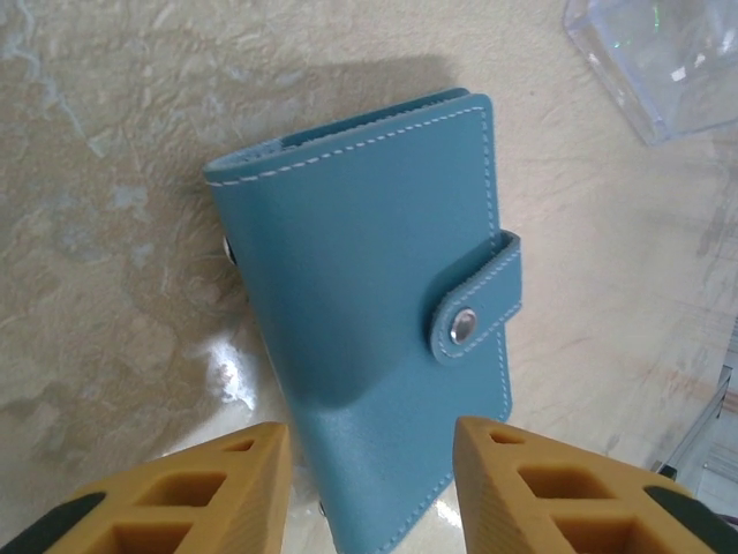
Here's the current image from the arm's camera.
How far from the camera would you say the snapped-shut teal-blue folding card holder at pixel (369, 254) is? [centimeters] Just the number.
9.4

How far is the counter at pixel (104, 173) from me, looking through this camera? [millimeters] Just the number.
74

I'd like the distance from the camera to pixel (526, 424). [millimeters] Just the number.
209

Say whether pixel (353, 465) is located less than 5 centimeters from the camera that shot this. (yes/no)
no

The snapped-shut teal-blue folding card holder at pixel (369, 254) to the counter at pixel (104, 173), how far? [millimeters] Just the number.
50

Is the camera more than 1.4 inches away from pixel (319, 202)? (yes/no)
yes

